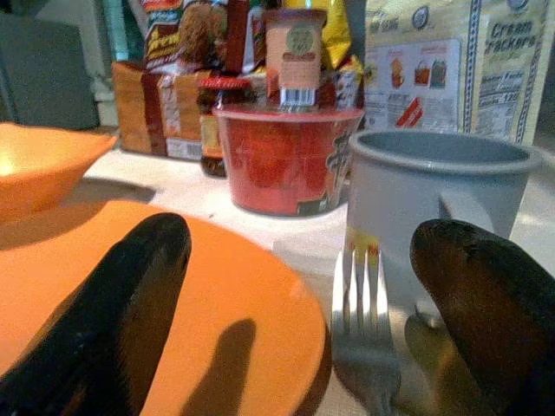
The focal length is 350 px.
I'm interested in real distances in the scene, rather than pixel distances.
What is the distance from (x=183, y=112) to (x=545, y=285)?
1.384 feet

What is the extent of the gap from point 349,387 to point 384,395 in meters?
0.012

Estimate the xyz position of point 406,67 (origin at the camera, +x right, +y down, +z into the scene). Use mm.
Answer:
(106, -114, 290)

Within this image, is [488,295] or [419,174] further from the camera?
[419,174]

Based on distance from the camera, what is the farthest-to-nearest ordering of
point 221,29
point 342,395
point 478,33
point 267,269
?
point 221,29, point 478,33, point 267,269, point 342,395

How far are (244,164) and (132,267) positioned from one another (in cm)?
21.1

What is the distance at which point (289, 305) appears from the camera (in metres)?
0.151

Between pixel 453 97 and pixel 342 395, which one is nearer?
pixel 342 395

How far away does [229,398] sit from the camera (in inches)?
4.33

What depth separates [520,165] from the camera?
0.425 feet

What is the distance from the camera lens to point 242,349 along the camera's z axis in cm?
13.1

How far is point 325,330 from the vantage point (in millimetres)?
133

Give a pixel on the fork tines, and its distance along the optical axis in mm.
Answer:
[364,303], 150 mm

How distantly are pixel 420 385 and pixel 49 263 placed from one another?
0.651ft

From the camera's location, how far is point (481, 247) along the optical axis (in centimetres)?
7.4

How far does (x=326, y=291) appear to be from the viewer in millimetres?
183

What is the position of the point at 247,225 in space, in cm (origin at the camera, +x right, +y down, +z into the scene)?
(-2.4, 1.7, 27.1)

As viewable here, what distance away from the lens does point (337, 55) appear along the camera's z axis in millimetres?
366
